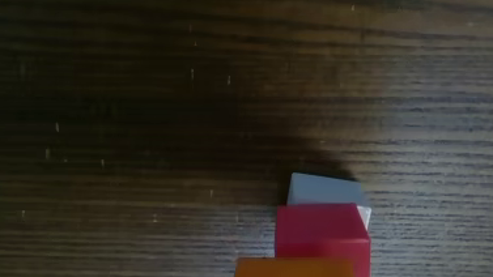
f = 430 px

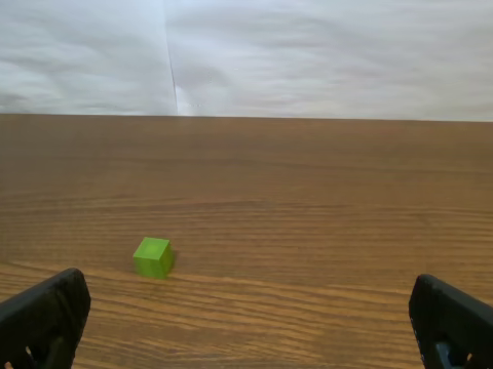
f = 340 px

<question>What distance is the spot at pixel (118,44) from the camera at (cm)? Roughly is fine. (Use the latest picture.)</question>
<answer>Approx. 60 centimeters</answer>
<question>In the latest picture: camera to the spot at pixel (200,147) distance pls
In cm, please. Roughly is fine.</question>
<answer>Approx. 55 centimeters</answer>
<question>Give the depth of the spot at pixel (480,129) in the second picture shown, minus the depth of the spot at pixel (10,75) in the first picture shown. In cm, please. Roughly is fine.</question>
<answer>41 centimeters</answer>
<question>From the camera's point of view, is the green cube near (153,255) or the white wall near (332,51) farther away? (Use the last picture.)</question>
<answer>The white wall</answer>
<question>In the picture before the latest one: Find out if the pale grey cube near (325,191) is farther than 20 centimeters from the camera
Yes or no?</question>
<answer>No</answer>
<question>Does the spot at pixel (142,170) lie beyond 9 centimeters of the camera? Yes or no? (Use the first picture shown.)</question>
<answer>Yes</answer>
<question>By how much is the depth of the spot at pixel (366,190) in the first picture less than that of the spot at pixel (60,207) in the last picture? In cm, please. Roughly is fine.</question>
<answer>26 centimeters</answer>
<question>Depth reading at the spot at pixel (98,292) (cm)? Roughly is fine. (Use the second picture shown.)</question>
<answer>Approx. 31 centimeters</answer>
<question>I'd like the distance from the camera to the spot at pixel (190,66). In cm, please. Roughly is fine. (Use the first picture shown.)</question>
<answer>Approx. 15 centimeters</answer>
